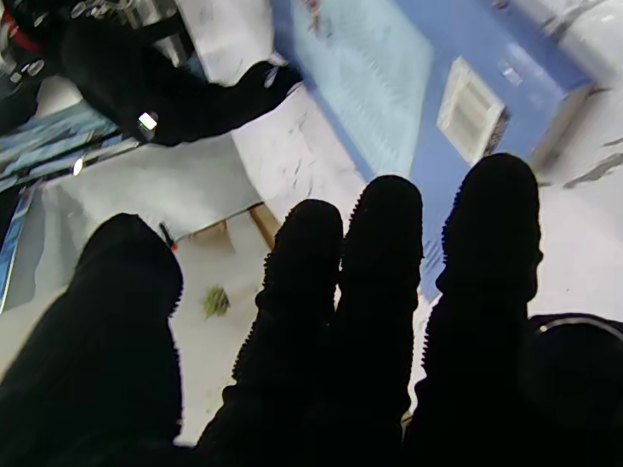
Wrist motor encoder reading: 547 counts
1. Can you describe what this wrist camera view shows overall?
Several dark fingers reach into the view from the bottom, in front of a white, marbled-looking surface. A blue box-like object with a pale blue panel and a whitish rectangular part sits on the surface. Another dark hand or arm and some machinery are visible at the upper left, with a pale floor below.
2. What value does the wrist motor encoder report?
547 counts
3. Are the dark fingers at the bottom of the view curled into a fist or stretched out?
They are stretched out.
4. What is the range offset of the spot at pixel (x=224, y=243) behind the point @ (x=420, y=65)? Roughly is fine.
40 in.
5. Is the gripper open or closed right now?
The gripper is open, with its fingers extended.
